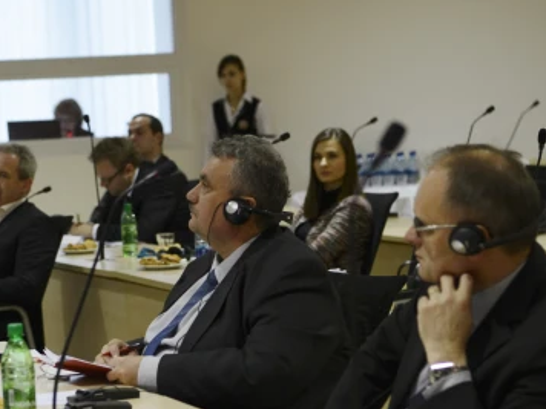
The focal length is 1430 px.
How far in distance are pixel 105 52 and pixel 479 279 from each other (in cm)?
785

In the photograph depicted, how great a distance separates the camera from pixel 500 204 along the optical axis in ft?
7.52

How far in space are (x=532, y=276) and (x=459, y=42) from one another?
8.80m

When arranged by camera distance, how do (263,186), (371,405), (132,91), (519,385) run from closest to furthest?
1. (519,385)
2. (371,405)
3. (263,186)
4. (132,91)

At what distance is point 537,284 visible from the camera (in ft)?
7.57

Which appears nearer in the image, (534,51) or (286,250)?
(286,250)

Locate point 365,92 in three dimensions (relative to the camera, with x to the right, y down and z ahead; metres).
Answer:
(0.67, -0.82, 10.61)

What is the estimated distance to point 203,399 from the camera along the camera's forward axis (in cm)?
298

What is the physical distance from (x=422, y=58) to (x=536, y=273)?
862 cm

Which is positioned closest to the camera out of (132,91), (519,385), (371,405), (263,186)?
(519,385)

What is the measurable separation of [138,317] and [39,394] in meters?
2.63

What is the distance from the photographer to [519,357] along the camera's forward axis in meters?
2.22

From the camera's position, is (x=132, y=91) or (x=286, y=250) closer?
(x=286, y=250)

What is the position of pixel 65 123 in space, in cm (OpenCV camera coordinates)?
(-144, -57, 987)

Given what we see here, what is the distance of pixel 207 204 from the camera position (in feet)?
10.4

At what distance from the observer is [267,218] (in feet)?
10.4

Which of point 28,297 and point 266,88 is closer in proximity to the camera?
point 28,297

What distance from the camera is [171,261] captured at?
18.5 ft

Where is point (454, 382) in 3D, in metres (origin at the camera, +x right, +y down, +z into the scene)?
(0.28, 0.28, 2.24)

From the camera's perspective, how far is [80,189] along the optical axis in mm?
9842

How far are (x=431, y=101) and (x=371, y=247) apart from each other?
583cm

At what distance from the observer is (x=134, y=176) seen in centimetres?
703

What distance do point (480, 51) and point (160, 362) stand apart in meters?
8.31
